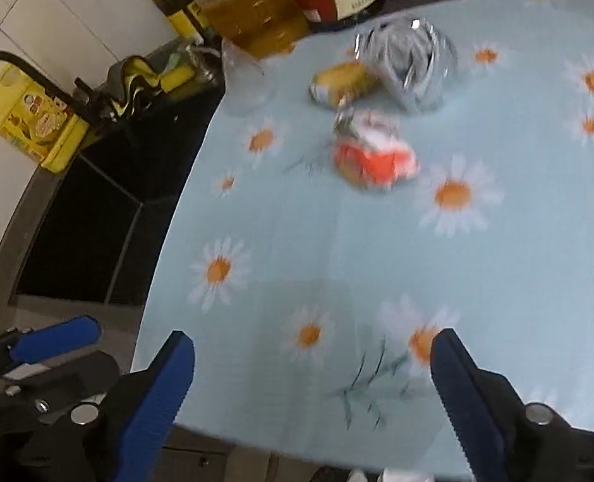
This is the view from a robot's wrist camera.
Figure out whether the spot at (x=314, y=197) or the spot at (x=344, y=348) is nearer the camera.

spot at (x=344, y=348)

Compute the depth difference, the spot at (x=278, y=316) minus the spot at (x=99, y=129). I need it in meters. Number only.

-0.38

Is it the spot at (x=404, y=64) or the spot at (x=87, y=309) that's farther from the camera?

spot at (x=87, y=309)

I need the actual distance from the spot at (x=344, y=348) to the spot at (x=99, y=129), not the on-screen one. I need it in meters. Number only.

0.64

